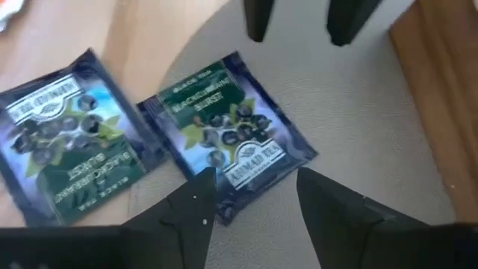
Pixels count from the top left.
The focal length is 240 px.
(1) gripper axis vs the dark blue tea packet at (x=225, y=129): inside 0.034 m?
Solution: Yes.
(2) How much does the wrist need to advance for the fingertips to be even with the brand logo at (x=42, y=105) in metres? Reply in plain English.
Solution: The approach depth from the fingertips to the brand logo at (x=42, y=105) is about 0.021 m.
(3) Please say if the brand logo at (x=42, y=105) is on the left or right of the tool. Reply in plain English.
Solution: In this image, the brand logo at (x=42, y=105) sits on the gripper's left.
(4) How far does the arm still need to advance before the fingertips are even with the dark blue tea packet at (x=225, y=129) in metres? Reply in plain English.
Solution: For the fingertips to be even with the dark blue tea packet at (x=225, y=129), the arm must advance 0.027 m.
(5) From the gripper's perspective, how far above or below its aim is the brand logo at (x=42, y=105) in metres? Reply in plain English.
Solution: In the wrist view, the vertical jog that puts the tool tip in line with the brand logo at (x=42, y=105) is 0.028 m up.
